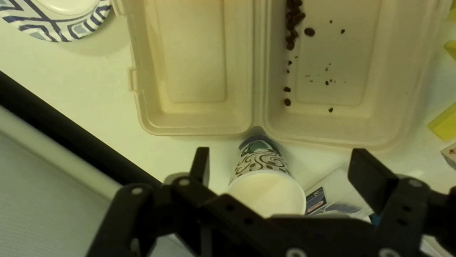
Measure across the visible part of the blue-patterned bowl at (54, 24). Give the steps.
Physical size ≈ 10.2 cm
Edge pixels: (5, 21), (103, 21)
Size in pixels = 103 - 5 = 98 px
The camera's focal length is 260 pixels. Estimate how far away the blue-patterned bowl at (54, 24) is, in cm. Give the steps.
Distance = focal length · physical size / size in pixels = 260 · 10.2 / 98 = 27.1 cm
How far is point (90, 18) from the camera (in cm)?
27.7
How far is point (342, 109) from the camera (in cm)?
32.9
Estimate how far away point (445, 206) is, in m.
0.109
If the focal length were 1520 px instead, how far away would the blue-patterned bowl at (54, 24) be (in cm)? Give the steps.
Distance = focal length · physical size / size in pixels = 1520 · 10.2 / 98 = 158.2 cm
